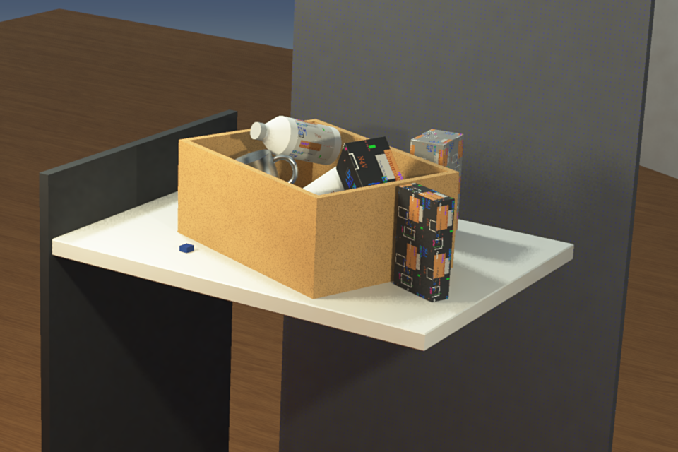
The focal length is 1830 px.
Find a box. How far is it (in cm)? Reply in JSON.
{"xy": [424, 241], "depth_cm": 294.7}
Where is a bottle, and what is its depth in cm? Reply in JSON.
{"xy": [299, 139], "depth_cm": 318.0}
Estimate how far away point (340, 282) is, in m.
2.975
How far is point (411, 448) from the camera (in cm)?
386.7
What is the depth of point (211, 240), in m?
3.161
